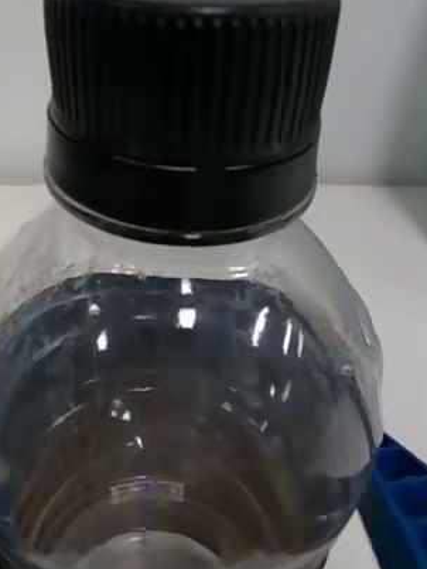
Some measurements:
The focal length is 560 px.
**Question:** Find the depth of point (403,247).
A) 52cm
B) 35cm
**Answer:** B)

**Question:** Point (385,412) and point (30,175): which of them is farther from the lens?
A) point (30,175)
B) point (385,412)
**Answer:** A)

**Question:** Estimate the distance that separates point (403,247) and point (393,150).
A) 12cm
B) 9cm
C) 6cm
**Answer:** B)

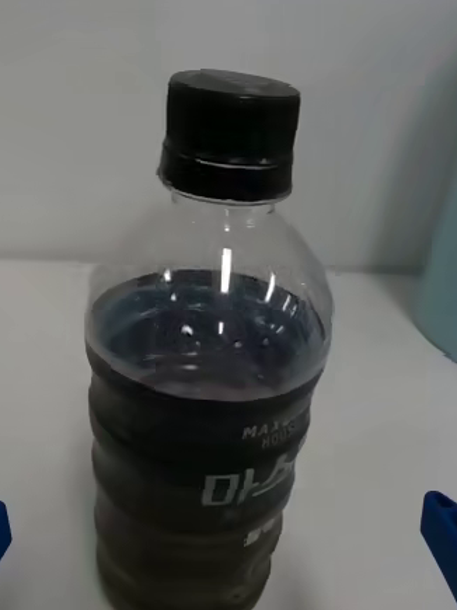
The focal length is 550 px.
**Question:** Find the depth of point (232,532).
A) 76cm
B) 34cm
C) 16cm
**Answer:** C)

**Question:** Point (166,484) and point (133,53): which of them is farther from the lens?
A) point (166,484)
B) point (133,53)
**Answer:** B)

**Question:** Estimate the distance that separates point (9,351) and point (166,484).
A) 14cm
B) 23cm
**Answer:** B)

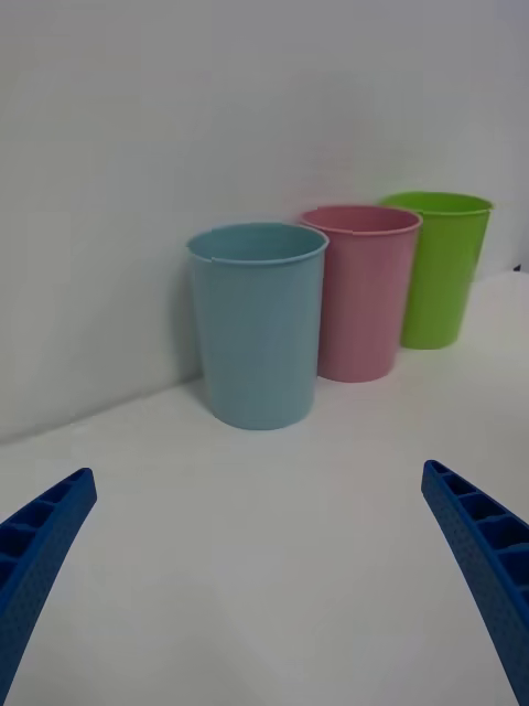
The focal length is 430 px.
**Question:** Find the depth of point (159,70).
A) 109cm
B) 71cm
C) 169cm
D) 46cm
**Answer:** D)

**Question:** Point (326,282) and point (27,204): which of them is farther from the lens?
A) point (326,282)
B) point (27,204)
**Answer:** A)

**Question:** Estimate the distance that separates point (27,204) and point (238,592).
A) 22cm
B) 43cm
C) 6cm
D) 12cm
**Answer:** B)

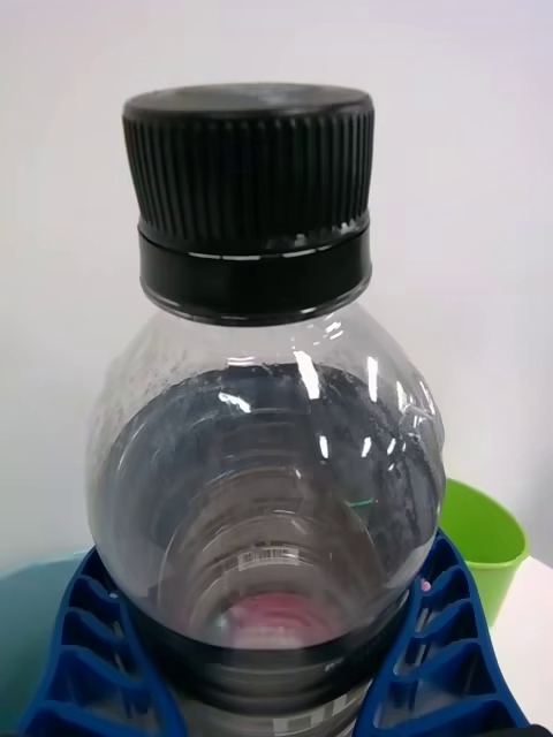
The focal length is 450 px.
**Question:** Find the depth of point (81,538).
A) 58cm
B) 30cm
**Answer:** B)

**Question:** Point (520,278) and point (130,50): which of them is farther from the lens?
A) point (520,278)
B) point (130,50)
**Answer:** A)

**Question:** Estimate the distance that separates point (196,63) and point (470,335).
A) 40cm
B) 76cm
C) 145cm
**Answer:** A)

